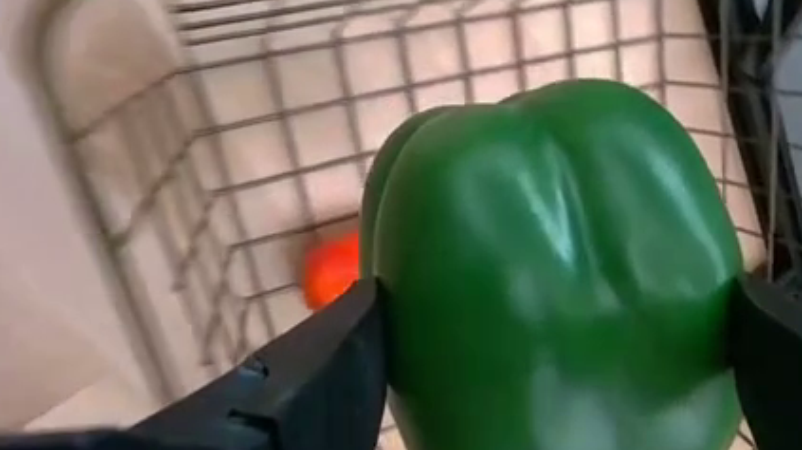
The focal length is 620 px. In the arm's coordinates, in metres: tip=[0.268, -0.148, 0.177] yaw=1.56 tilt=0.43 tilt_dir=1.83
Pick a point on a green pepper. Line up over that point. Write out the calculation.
Green pepper: pixel (550, 297)
Going straight down, the gripper lands at: (553, 314)
Error right in the picture ~ -0.008 m
Error up in the picture ~ 0.009 m
Picture right, in the arm's axes = (cos(yaw), sin(yaw)) = (cos(1.56), sin(1.56)) = (0.011, 1.000)
Picture up, in the arm's axes = (-sin(yaw), cos(yaw)) = (-1.000, 0.011)
Move = error right * picture right + error up * picture up = -0.008 * (0.011, 1.000) + 0.009 * (-1.000, 0.011) = (-0.009, -0.008) m
New position = tip + move = (0.268, -0.148) + (-0.009, -0.008) = (0.259, -0.156) m
Distance to move = sqrt((-0.009)**2 + (-0.008)**2) = 0.012 m
Lined up before moving (within 0.02 m)? 0.012 < 0.02, so yes
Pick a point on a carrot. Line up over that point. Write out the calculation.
Carrot: pixel (330, 266)
Going straight down, the gripper lands at: (553, 314)
Error right in the picture ~ -0.016 m
Error up in the picture ~ -0.039 m, ignoring height (the point only appears above the landing spot because of the viewpoint)
Picture right, in the arm's axes = (cos(yaw), sin(yaw)) = (cos(1.56), sin(1.56)) = (0.011, 1.000)
Picture up, in the arm's axes = (-sin(yaw), cos(yaw)) = (-1.000, 0.011)
Move = error right * picture right + error up * picture up = -0.016 * (0.011, 1.000) + (-0.039) * (-1.000, 0.011) = (0.039, -0.016) m
New position = tip + move = (0.268, -0.148) + (0.039, -0.016) = (0.307, -0.164) m
Distance to move = sqrt(0.039**2 + (-0.016)**2) = 0.042 m
Lined up before moving (within 0.02 m)? 0.042 >= 0.02, so no
